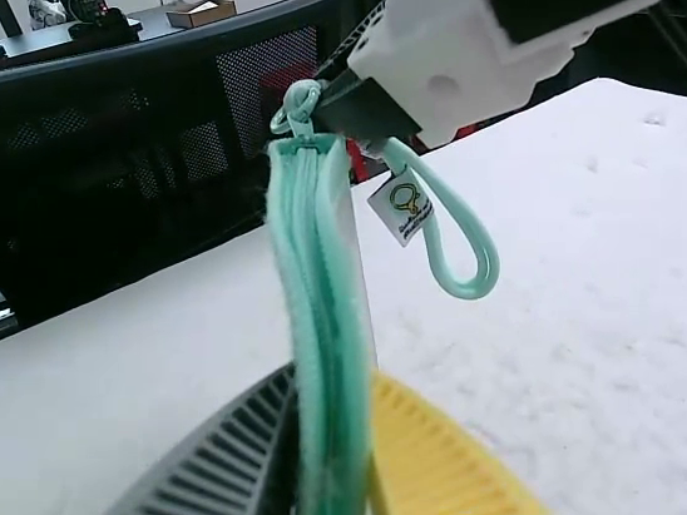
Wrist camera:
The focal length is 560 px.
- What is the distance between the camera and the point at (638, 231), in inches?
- 18 in
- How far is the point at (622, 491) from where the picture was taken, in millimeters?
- 288 mm
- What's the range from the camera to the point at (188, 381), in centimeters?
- 42 cm
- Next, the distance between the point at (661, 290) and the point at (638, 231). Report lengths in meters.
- 0.08 m
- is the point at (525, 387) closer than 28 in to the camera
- yes
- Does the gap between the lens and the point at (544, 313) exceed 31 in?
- no
